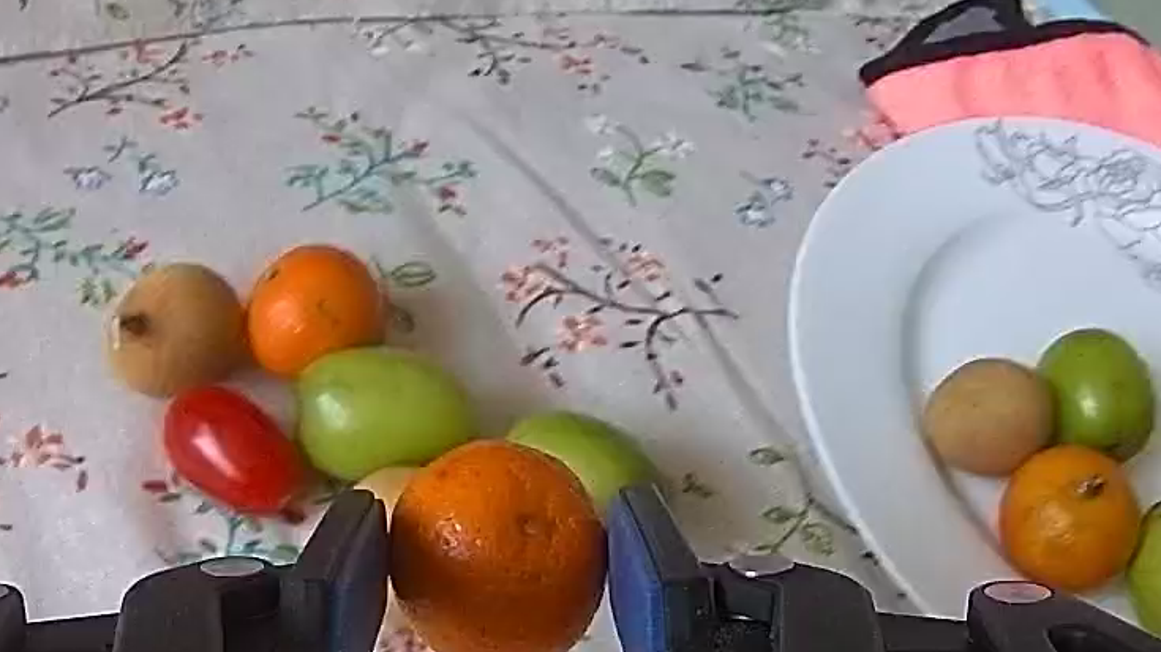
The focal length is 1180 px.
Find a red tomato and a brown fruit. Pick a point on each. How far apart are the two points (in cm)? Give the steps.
Red tomato: at (231, 447), depth ≈ 22.0 cm
Brown fruit: at (176, 327), depth ≈ 23.3 cm
Offset across the image ≈ 2.6 cm
Depth offset = 23.3 - 22.0 = 1.3 cm
Distance = √(offset across the image² + depth offset²) = √(2.6² + 1.3²) = 2.9 cm
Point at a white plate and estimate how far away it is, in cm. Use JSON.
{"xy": [885, 280], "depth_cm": 28.7}
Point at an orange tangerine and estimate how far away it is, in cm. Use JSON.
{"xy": [496, 575], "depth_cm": 13.8}
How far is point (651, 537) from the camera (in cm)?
12.4
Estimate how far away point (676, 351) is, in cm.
27.4
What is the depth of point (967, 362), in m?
0.251
